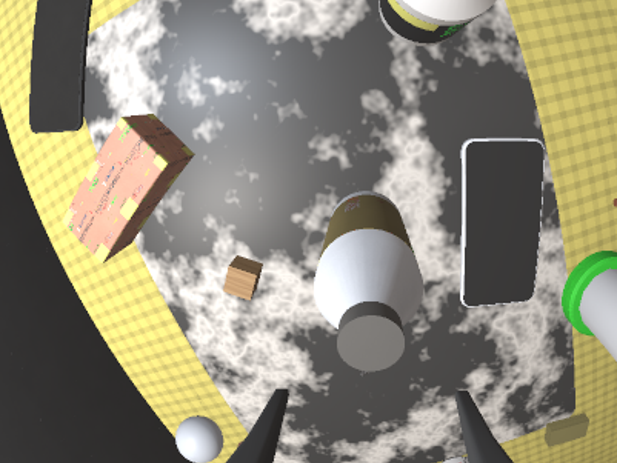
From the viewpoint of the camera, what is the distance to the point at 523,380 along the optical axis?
1.190 feet

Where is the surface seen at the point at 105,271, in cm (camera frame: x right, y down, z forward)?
(-21.6, 3.9, 38.2)

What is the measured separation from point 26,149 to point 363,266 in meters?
0.39

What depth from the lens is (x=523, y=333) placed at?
1.133 feet

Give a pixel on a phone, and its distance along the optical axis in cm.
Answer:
(500,220), 30.7 cm

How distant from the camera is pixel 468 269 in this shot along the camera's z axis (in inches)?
12.77

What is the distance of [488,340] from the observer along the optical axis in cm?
35.2

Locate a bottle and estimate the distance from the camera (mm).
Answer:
(368, 280), 188 mm

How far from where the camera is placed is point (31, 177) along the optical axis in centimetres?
36.2

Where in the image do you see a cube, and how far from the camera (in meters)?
(242, 277), 0.334 meters

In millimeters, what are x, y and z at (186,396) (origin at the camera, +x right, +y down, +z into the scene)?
(-147, 187, 421)

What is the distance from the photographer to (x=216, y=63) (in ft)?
1.01

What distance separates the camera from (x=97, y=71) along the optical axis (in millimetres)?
320

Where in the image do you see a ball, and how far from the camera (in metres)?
(199,439), 0.381 metres

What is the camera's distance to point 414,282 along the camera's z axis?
0.20m

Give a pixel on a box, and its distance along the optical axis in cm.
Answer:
(125, 183), 29.1 cm

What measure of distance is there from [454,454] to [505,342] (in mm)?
174
